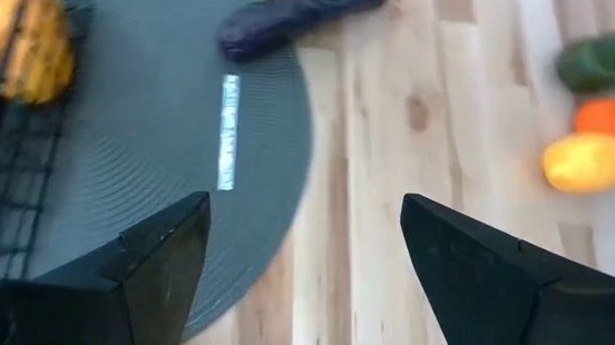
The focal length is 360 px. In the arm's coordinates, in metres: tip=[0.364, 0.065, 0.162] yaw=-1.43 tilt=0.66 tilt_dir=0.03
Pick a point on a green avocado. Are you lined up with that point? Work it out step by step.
Green avocado: pixel (596, 60)
Going straight down, the gripper lands at: (276, 241)
Gap right in the image: about 0.268 m
Gap up in the image: about 0.146 m
Image right, in the arm's axes = (cos(yaw), sin(yaw)) = (cos(-1.43), sin(-1.43)) = (0.140, -0.990)
Image up, in the arm's axes = (-sin(yaw), cos(yaw)) = (0.990, 0.140)
Move = gap right * image right + gap up * image up = 0.268 * (0.140, -0.990) + 0.146 * (0.990, 0.140) = (0.182, -0.245) m
Goal = tip + move = (0.364, 0.065) + (0.182, -0.245) = (0.546, -0.180) m
Distance to move = sqrt(0.182^2 + (-0.245)^2) = 0.305 m
Lined up (within 0.02 m)? 0.305 >= 0.02, so no
